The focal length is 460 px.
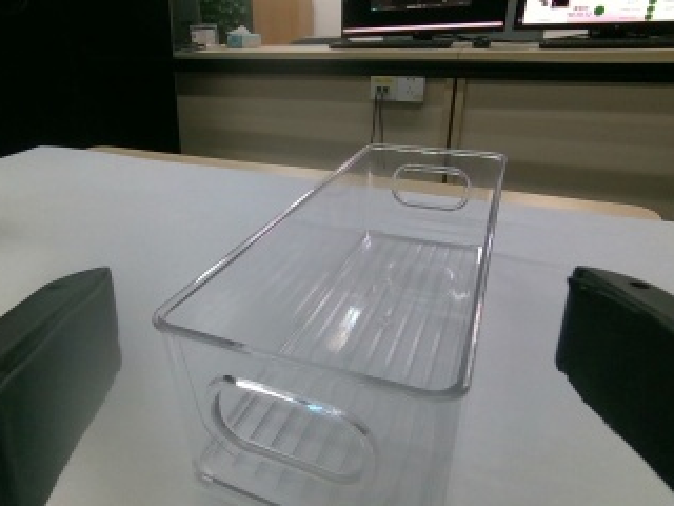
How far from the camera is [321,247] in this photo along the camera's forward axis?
0.932ft

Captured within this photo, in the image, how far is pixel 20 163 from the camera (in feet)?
1.899

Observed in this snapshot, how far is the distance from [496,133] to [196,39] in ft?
4.457

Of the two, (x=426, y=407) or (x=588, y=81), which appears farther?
(x=588, y=81)

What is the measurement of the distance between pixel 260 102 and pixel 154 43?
0.446m

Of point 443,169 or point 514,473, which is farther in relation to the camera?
point 443,169

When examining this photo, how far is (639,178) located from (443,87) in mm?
622

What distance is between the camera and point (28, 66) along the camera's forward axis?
1279 mm

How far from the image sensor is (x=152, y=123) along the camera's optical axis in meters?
1.426

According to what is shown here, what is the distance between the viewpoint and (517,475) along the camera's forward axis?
0.187 metres

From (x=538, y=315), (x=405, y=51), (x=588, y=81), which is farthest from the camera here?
(x=405, y=51)

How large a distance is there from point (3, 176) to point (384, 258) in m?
0.495

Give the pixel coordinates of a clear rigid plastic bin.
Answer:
[346,306]

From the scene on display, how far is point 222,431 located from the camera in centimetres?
15.3

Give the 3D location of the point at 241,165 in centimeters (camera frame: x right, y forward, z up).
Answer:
(-13.6, 63.6, 12.3)

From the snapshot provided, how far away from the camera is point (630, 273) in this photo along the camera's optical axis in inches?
13.17

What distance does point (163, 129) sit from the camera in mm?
1429

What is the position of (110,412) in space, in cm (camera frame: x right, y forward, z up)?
(-10.5, 20.4, -7.4)
